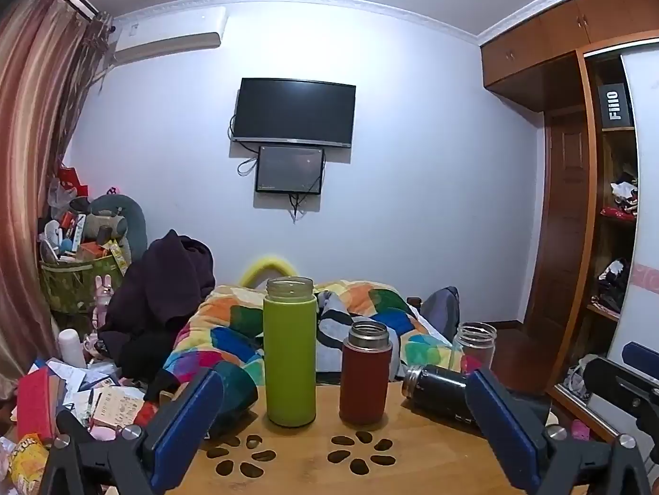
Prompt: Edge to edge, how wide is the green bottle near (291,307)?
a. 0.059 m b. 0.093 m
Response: a. 0.059 m

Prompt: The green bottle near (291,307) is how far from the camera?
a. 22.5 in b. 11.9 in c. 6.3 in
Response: b. 11.9 in

